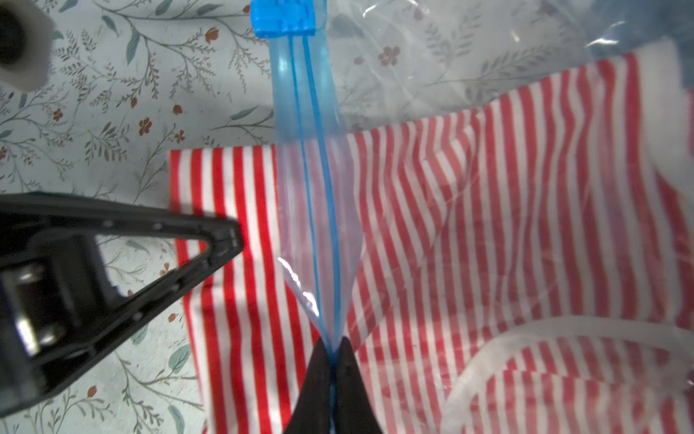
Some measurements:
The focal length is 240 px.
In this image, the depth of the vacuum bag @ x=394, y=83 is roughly 189 mm.
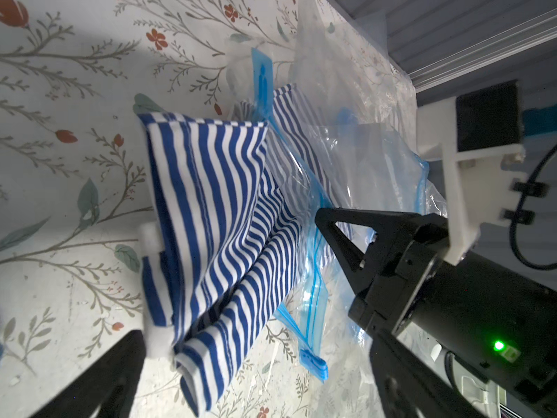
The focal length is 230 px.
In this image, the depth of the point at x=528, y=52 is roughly 530 mm.
